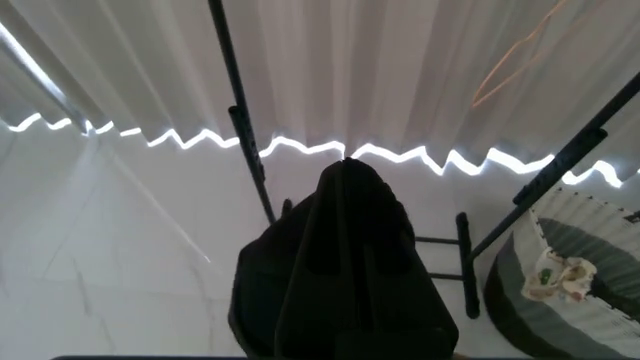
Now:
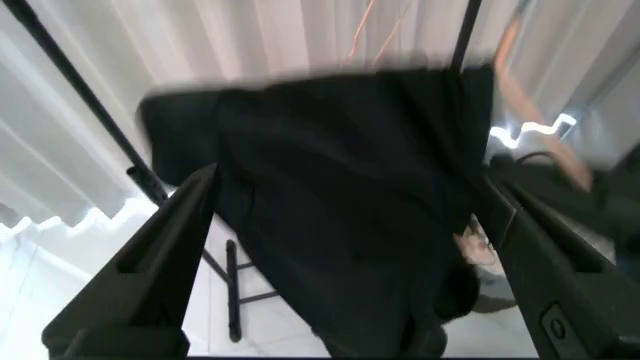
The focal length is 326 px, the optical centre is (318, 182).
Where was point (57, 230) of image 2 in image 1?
[135, 140]
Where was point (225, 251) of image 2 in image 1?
[282, 205]
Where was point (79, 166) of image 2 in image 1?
[170, 86]
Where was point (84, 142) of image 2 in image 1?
[181, 64]
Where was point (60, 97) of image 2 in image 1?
[173, 14]
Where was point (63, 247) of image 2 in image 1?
[137, 158]
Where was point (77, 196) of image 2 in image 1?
[160, 114]
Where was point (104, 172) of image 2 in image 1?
[190, 98]
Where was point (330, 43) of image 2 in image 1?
[462, 22]
